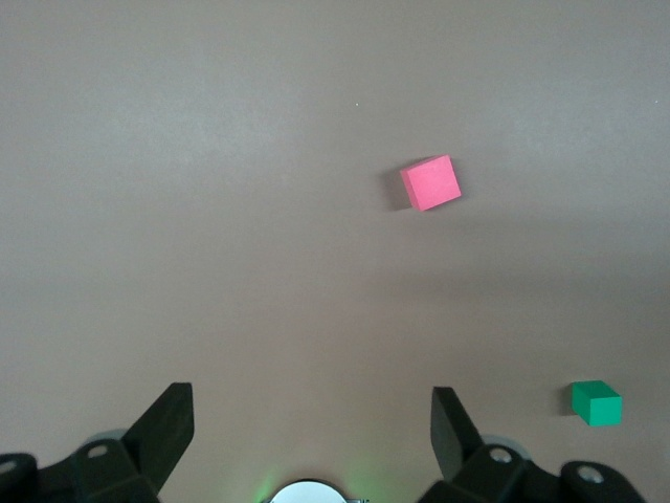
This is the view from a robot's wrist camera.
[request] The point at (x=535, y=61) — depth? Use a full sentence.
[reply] The camera is separated from the point at (x=535, y=61) by 57.1 cm.
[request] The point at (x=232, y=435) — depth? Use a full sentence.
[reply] The camera is separated from the point at (x=232, y=435) by 70.2 cm.
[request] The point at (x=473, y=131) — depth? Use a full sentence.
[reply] The camera is separated from the point at (x=473, y=131) by 59.2 cm.
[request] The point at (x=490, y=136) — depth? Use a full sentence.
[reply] The camera is separated from the point at (x=490, y=136) by 59.3 cm.
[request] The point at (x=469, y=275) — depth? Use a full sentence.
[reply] The camera is separated from the point at (x=469, y=275) by 64.0 cm.
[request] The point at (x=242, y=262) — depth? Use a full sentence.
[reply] The camera is separated from the point at (x=242, y=262) by 63.4 cm.
